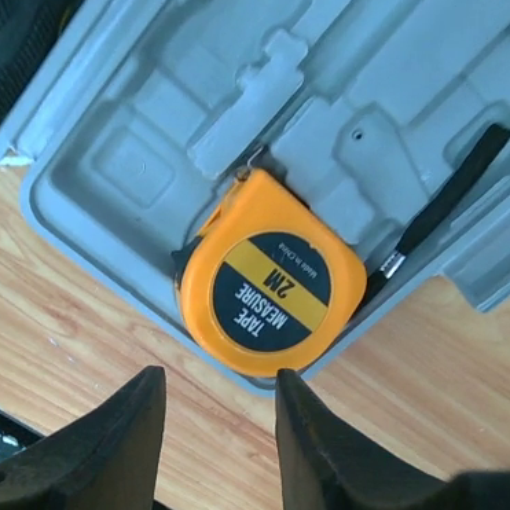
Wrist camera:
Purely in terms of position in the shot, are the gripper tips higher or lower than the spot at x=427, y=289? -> lower
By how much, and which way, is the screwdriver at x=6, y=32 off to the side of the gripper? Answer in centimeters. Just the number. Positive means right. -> -5.8
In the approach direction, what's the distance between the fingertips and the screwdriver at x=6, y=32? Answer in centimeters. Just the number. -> 7.0
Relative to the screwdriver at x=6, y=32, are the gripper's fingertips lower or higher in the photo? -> lower
